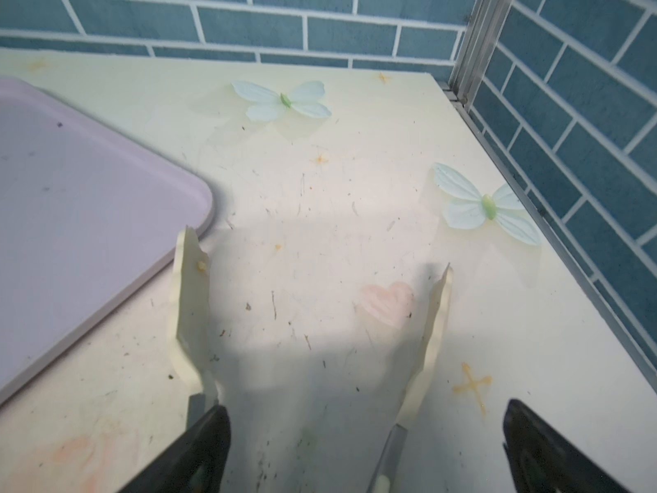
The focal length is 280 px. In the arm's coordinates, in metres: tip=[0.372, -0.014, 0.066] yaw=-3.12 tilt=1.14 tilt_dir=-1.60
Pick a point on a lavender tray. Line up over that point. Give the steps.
Lavender tray: pixel (46, 204)
Spot straight below the gripper: (346, 440)
Error right in the picture ≈ -0.205 m
Error up in the picture ≈ 0.125 m
Picture right, in the arm's axes = (cos(yaw), sin(yaw)) = (cos(-3.12), sin(-3.12)) = (-1.000, -0.022)
Picture up, in the arm's axes = (-sin(yaw), cos(yaw)) = (0.022, -1.000)
Move = error right · picture right + error up · picture up = -0.205 · (-1.000, -0.022) + 0.125 · (0.022, -1.000) = (0.208, -0.120) m
Goal = tip + move = (0.372, -0.014) + (0.208, -0.120) = (0.580, -0.134) m
Distance to move = √(0.208² + (-0.120)²) = 0.240 m
Already lined up (within 0.02 m)? 0.240 ≥ 0.02, so no
